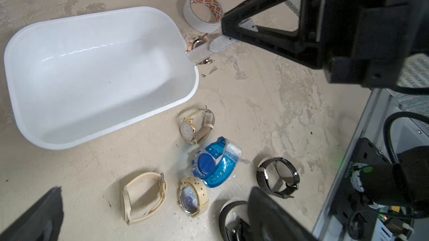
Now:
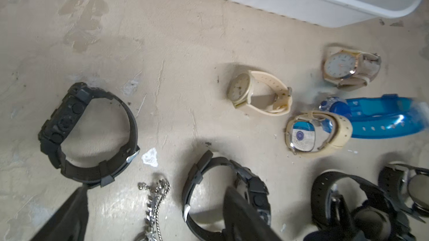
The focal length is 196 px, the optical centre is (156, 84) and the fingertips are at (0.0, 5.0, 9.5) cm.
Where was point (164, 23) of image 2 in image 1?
[44, 192]
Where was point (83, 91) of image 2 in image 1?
out of view
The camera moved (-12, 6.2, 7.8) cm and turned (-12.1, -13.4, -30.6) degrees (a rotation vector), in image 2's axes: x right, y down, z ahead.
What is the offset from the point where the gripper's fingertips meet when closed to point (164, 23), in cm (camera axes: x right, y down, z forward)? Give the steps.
In image 1: (44, 192)
Lens distortion: small
Corrected for the turn = (44, 192) rotated by (12.1, 13.4, 30.6) degrees = (79, 88)
Disparity in x = 79 - 164 = -85 px
Pixels from centre = 79 - 156 = -77 px
Depth = (focal length * move right - pixels from centre * move ahead) / disparity = (196 * (-12) - (-77) * 7.8) / (-85) = (-2352 - (-600.6)) / (-85) = -1751.4 / (-85) = 20.6 cm
Right of the camera ≈ 0.8 cm
Down from the camera ≈ -6.1 cm
From the fingertips = (right, down, depth) - fingertips = (0.8, -6.1, 20.6) - (0.0, 5.0, 9.5) = (0.8, -11.1, 11.1) cm
Is that point where the fingertips would close? no
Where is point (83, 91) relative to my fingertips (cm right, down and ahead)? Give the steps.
In image 1: out of view, so can't triangulate
Depth ≈ 15.1 cm
Right of the camera = (x - centre x) * depth / focal length = (83 - 156) * 15.1 / 196 = -5.6 cm
Down from the camera = (y - centre y) * depth / focal length = (91 - 84) * 15.1 / 196 = 0.5 cm
From the fingertips = (right, down, depth) - fingertips = (-5.6, 0.5, 15.1) - (0.0, 5.0, 9.5) = (-5.6, -4.5, 5.6) cm
Is that point where the fingertips would close? no
